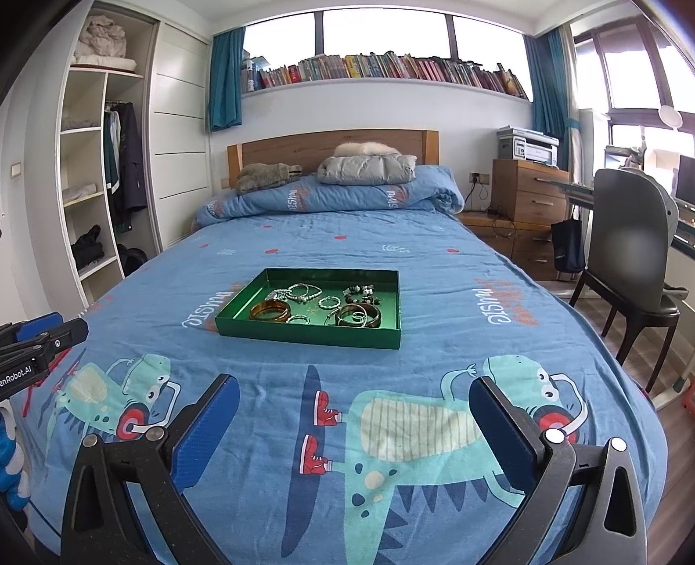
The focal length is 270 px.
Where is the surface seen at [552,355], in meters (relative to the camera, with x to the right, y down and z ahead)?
(0.313, 0.107, 0.316)

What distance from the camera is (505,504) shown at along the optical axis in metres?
0.152

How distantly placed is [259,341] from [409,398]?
9.55 inches

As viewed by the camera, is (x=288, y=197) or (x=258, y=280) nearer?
(x=258, y=280)

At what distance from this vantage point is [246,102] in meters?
1.671

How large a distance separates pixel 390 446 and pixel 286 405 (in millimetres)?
128

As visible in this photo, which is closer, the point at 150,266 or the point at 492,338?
the point at 492,338

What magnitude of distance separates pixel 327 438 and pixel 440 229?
1.008 metres

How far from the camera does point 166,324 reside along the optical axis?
1.493ft

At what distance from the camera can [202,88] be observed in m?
1.535

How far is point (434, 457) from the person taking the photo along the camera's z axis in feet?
0.712

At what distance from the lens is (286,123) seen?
1736 mm

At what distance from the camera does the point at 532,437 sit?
0.189ft

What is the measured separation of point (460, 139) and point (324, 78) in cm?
109.9

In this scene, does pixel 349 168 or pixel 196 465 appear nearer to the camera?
pixel 196 465

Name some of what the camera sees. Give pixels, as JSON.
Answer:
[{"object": "chair", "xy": [633, 261]}, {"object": "amber bangle", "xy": [270, 311]}]

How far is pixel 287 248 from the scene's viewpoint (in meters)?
0.860

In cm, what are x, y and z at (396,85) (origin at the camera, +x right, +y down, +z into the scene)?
(34.1, -143.7, 156.5)
